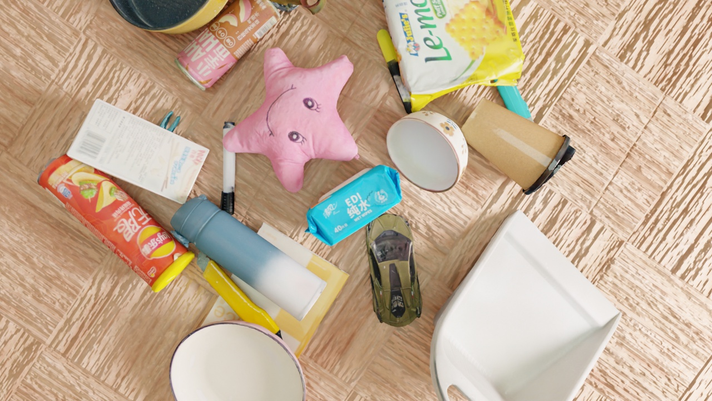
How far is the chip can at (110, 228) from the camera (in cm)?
69.2
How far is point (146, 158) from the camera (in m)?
0.669
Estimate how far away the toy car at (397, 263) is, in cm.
71.3
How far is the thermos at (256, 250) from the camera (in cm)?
68.8
